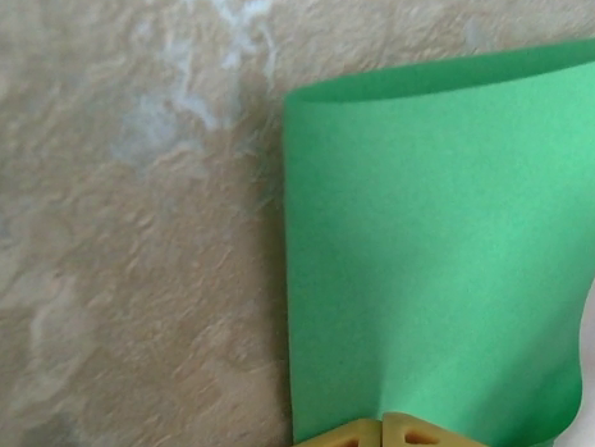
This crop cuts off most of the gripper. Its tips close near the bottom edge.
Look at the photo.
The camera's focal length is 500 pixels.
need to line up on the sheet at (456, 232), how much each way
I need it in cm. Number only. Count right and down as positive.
[1.3, -3.8]

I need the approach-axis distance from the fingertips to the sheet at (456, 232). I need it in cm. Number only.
0.9

